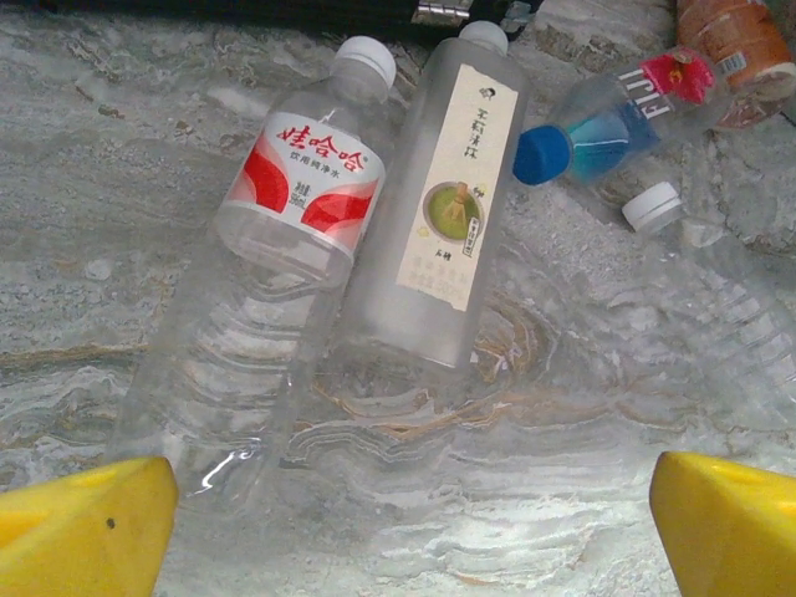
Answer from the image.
Sideways distance, fingertips to the black case at [393, 19]?
Answer: 1 centimetre to the left
Robot, how far up or down in your own frame do you need to shift to line up with the black case at [393, 19]?
Answer: 10 centimetres up
Gripper pointing at the red-white label at [307, 173] with under 2.2 centimetres of offset from its axis?
Answer: no
Tell me the along-axis distance from the gripper's tips to the blue-capped bottle at [617, 117].
Answer: 22 centimetres
By how much should the gripper move forward to bring its tips level with the blue cap at [542, 158]?
Answer: 20 centimetres
